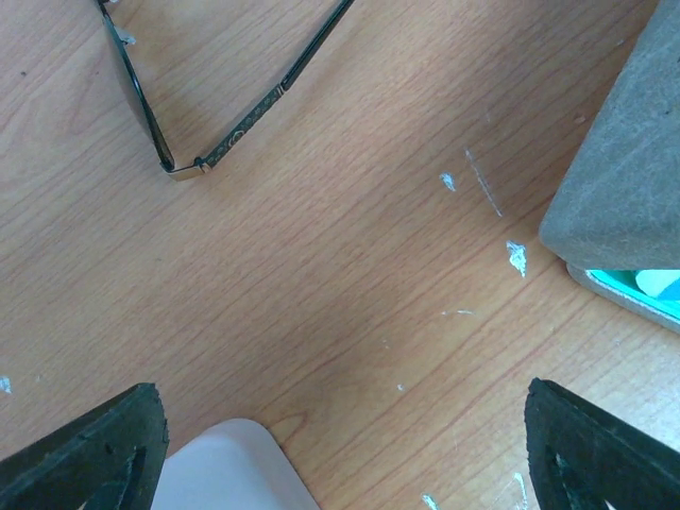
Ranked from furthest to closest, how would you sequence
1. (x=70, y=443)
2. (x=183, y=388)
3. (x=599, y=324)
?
(x=183, y=388)
(x=599, y=324)
(x=70, y=443)

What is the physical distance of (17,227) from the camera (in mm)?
190

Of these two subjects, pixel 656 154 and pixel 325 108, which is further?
pixel 325 108

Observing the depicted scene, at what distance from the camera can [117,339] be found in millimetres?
174

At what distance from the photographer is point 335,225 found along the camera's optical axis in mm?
166

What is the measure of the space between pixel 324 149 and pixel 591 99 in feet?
0.34

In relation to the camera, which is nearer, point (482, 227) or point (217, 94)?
point (482, 227)

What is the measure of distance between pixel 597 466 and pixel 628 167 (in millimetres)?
70

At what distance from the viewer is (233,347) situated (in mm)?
166

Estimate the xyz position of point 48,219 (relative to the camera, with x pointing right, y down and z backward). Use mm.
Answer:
(-131, -17, -188)

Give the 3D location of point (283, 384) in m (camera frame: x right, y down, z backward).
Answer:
(-0.021, 0.049, -0.161)

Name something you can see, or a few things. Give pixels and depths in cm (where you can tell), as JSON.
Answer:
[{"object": "grey case", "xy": [622, 170], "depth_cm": 10.2}, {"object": "pink case", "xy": [230, 468], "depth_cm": 12.8}, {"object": "sunglasses", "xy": [143, 101]}, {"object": "table", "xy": [351, 266], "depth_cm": 16.3}]

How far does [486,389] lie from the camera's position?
0.489 feet

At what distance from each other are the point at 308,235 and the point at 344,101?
5.8 cm

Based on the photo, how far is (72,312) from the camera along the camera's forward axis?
179 millimetres

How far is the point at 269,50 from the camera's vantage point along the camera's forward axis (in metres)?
0.18

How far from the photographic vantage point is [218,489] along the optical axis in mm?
128

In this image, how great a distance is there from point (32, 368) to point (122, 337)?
4.5 centimetres
